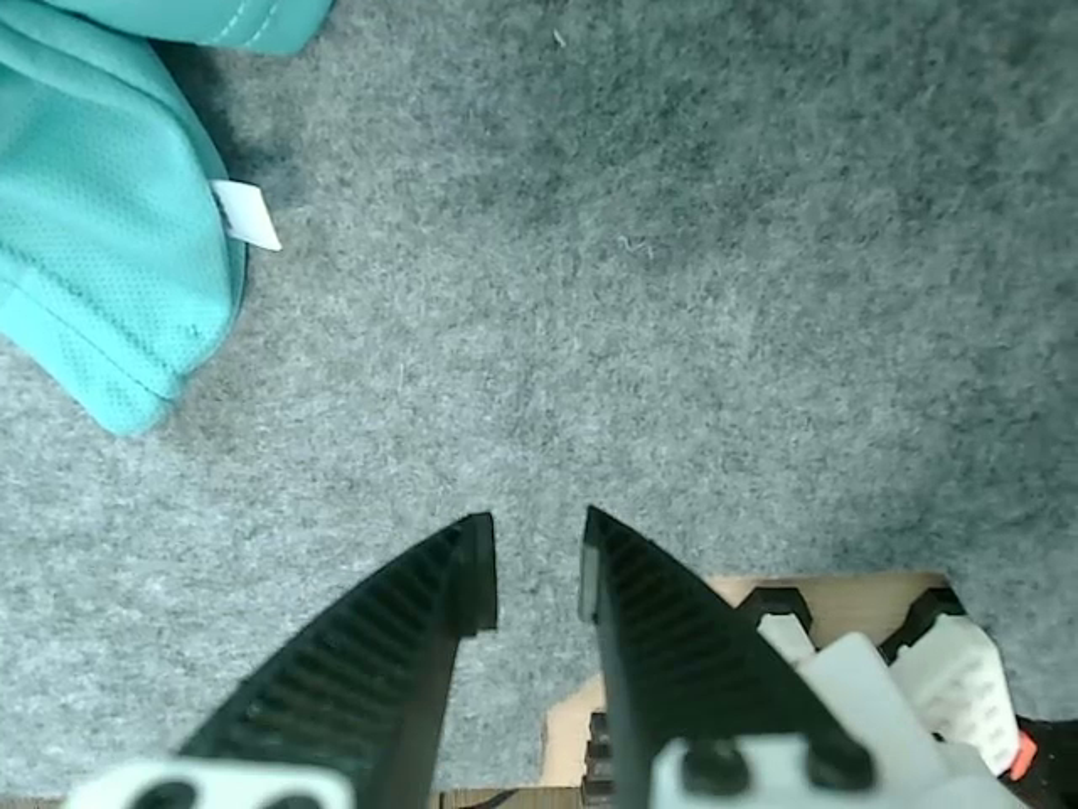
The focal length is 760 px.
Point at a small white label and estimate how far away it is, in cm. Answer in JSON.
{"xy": [246, 213], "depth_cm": 15.4}
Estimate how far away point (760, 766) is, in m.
0.07
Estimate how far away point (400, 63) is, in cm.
15.6
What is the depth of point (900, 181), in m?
0.17
